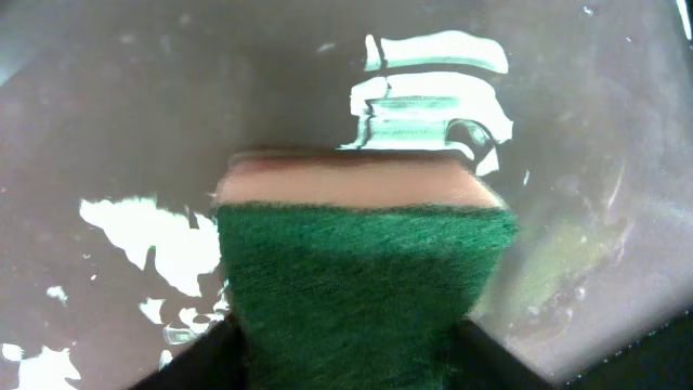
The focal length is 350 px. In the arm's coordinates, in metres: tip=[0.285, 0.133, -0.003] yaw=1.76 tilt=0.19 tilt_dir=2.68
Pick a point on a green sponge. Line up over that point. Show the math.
Green sponge: pixel (357, 281)
Where the gripper would land: (344, 320)
Gap right in the image: about 0.001 m
Gap up in the image: about 0.022 m
Image right, in the arm's axes = (cos(yaw), sin(yaw)) = (cos(1.76), sin(1.76)) = (-0.188, 0.982)
Image up, in the arm's axes = (-sin(yaw), cos(yaw)) = (-0.982, -0.188)
Move = gap right * image right + gap up * image up = 0.001 * (-0.188, 0.982) + 0.022 * (-0.982, -0.188) = (-0.022, -0.003) m
Goal = tip + move = (0.285, 0.133) + (-0.022, -0.003) = (0.263, 0.130) m
Distance to move = sqrt((-0.022)^2 + (-0.003)^2) = 0.022 m
Lined up before the move (within 0.02 m)? 0.022 >= 0.02, so no
